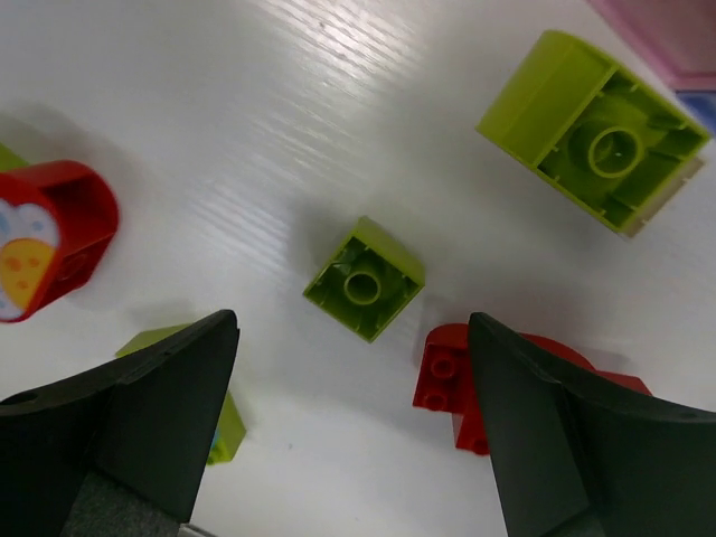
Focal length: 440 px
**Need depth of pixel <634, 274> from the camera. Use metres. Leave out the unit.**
0.165

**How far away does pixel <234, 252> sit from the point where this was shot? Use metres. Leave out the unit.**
0.180

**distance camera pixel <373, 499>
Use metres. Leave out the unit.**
0.223

